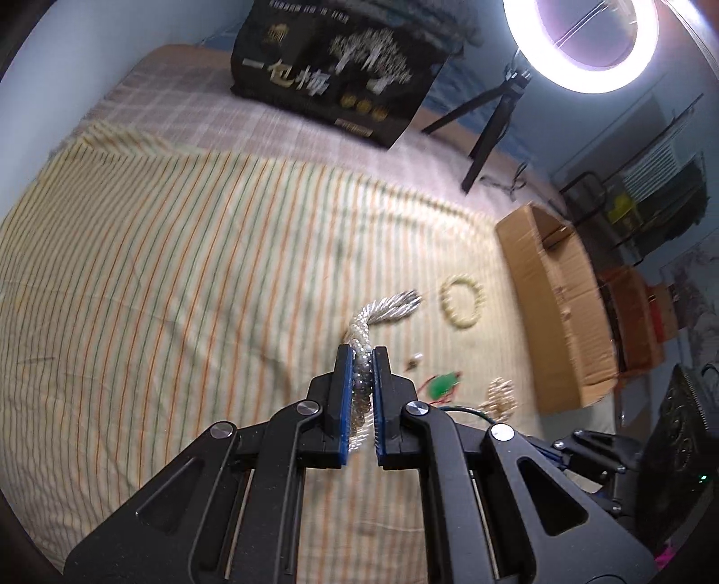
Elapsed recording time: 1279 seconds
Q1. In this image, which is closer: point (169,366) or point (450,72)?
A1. Point (169,366).

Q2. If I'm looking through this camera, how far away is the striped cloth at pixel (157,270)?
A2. About 15.9 centimetres.

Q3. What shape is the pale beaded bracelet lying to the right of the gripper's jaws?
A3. It is a round ring.

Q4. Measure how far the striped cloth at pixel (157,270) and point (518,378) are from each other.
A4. About 35.0 centimetres.

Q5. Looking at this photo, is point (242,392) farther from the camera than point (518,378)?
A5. No.

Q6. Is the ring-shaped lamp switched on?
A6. Yes, it is lit.

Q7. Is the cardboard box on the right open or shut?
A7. Open

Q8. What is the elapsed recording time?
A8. 1279 seconds

